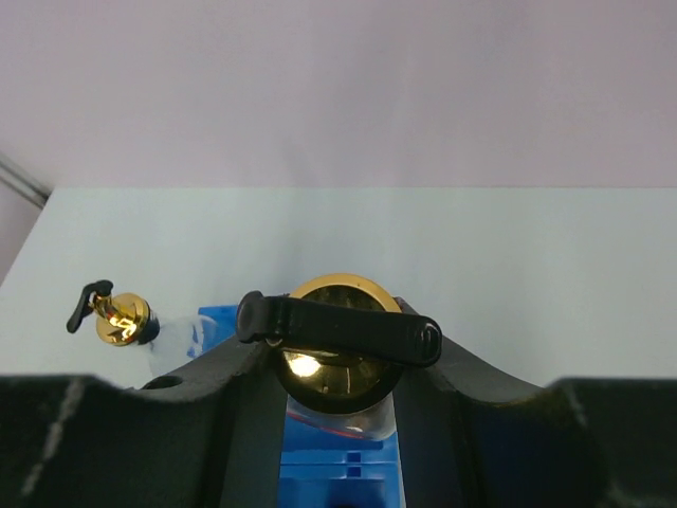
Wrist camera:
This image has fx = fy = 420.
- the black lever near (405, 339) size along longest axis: 2 inches
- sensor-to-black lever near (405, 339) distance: 3 inches
